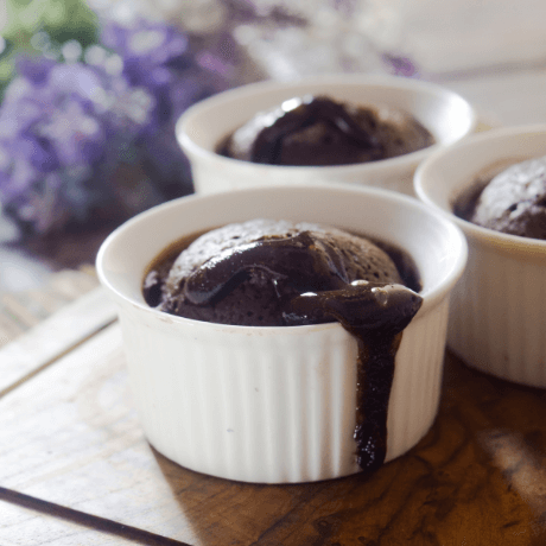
**Width across the fluted ramekin at (278, 367), please. (Unit: centimetres) No need to be exact.**
About 8 cm, judging by the image.

